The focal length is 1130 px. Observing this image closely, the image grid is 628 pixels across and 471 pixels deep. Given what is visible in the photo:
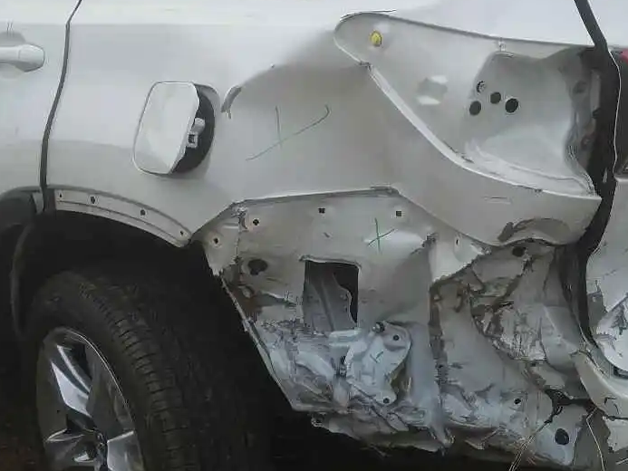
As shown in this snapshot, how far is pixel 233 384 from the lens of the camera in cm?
242

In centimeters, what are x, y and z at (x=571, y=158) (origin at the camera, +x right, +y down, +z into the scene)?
(43, -13, 191)

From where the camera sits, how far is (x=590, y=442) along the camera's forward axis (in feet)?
6.57

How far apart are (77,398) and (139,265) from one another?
367 mm

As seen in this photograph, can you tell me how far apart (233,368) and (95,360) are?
34 centimetres

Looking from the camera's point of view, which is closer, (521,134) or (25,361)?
(521,134)

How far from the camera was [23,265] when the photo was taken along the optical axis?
2.74 meters

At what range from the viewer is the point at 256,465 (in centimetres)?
245

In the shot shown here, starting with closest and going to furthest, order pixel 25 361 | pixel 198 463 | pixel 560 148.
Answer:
pixel 560 148 → pixel 198 463 → pixel 25 361

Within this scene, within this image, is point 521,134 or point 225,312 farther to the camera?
point 225,312

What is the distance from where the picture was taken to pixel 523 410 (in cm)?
205

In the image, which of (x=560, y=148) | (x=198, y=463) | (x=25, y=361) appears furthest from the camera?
(x=25, y=361)

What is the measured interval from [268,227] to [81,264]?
731 millimetres

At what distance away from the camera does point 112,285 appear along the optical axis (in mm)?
2511

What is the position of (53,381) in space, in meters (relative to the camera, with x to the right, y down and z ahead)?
(-0.63, 0.35, 2.73)

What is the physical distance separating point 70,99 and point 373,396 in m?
0.94

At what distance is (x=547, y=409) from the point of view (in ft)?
6.66

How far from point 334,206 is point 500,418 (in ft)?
1.60

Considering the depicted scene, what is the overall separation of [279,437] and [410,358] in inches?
22.7

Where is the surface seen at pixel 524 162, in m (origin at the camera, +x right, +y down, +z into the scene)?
(0.35, -0.12, 1.90)

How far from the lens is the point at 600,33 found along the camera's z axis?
190 centimetres

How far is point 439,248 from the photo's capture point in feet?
6.55
